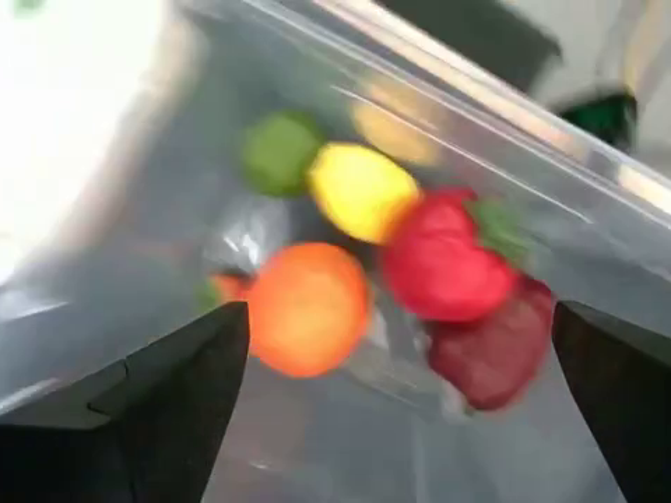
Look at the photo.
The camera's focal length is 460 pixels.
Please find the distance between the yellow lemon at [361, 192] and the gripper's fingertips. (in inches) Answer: Something like 5.9 in.
